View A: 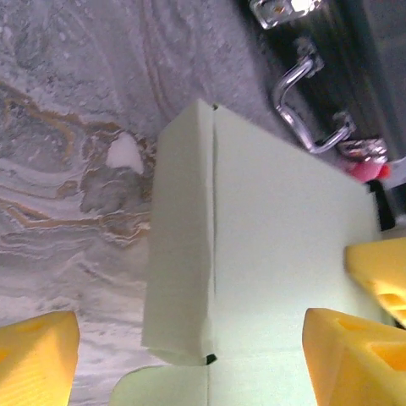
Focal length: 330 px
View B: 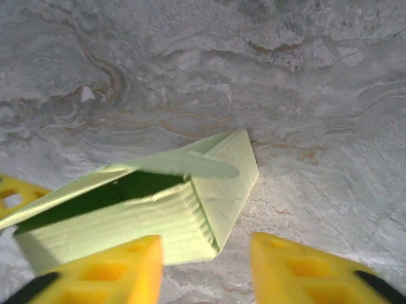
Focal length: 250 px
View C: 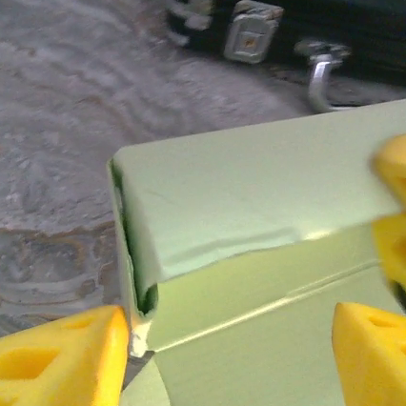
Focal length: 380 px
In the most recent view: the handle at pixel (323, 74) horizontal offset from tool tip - right: 6.1 cm
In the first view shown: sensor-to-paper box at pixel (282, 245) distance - 14.5 cm
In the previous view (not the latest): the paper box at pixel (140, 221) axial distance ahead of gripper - 2.3 cm
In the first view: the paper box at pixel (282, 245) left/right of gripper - right
